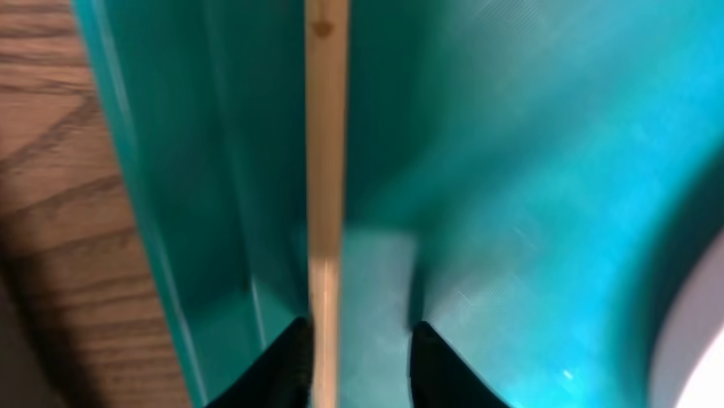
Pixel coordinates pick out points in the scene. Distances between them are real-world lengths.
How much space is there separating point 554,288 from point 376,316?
4.5cm

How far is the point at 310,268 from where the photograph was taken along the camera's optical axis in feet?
0.292

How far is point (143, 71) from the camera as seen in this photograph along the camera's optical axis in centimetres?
7.0

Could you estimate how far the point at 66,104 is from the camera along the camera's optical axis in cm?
8.2

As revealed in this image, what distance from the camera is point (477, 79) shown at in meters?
0.071

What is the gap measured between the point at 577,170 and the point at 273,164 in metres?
0.065

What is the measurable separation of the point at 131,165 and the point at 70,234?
0.126ft

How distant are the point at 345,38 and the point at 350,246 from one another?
4.6cm

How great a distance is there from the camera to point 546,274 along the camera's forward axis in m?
0.090

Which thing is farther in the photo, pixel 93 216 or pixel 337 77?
pixel 93 216

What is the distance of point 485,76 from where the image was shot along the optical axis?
2.80 inches

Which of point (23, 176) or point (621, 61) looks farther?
point (23, 176)

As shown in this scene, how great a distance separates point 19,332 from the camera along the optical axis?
0.353 feet

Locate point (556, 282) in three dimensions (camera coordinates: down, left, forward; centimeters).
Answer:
(1.9, -4.8, 9.0)

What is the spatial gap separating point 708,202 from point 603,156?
26 mm

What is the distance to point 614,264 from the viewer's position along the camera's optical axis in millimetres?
87

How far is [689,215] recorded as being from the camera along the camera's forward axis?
81mm

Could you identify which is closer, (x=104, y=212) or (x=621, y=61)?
(x=621, y=61)

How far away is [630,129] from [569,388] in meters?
0.075

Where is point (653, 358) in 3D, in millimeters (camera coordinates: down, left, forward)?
(40, -76, 96)

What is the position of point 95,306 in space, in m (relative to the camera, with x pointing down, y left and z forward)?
(0.030, 0.078, 0.107)
